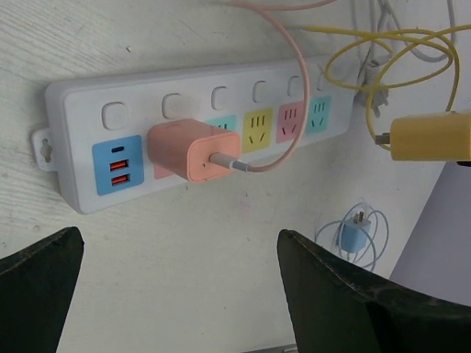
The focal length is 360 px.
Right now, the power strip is 9.8 centimeters from the gripper tips.
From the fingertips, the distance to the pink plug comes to 6.8 centimeters.
